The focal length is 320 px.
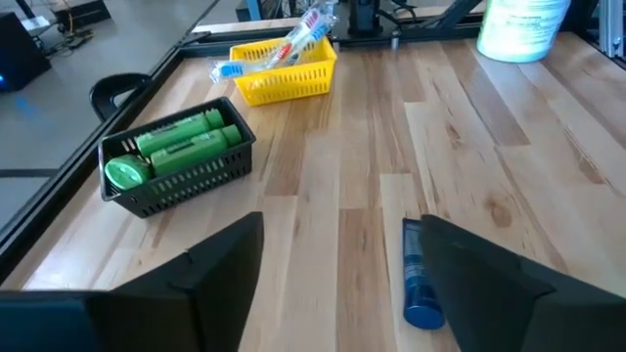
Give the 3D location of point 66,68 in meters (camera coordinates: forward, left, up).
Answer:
(2.950, 2.345, 1.037)

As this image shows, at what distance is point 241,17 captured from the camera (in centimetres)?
201.9

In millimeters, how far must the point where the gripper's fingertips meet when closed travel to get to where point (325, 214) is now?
211

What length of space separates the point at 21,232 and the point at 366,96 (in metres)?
0.443

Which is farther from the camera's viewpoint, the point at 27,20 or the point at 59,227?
the point at 27,20

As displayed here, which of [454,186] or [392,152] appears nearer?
[454,186]

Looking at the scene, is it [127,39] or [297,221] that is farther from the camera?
[127,39]

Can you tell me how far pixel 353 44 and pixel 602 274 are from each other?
1.626 feet

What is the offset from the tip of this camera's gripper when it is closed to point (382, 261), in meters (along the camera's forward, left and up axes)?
(0.167, -0.049, -0.053)

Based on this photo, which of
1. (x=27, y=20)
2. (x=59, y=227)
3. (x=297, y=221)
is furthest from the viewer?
(x=27, y=20)

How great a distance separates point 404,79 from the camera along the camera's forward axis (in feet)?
1.619

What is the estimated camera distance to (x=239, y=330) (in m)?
0.083

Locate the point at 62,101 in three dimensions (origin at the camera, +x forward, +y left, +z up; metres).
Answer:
(2.494, 2.013, 0.620)

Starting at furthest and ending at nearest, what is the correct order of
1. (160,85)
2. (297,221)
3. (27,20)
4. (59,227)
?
(27,20), (160,85), (59,227), (297,221)

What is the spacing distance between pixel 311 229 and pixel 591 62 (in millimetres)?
509

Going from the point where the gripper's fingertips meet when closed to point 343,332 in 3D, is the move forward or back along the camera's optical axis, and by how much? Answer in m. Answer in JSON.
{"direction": "forward", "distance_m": 0.128}

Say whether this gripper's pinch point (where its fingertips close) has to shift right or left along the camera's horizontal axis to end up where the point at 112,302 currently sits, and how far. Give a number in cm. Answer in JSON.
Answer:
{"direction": "left", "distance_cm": 3.5}

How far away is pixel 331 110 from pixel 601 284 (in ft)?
1.119

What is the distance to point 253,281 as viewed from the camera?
95 millimetres

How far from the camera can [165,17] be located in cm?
370.3

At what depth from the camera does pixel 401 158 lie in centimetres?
36.7

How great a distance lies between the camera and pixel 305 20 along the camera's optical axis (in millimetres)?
488

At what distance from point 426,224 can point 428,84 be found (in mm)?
428

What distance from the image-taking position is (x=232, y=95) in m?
0.512

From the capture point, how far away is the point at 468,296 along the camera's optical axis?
79mm

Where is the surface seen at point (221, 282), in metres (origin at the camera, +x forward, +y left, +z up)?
(0.070, 0.021, -0.023)
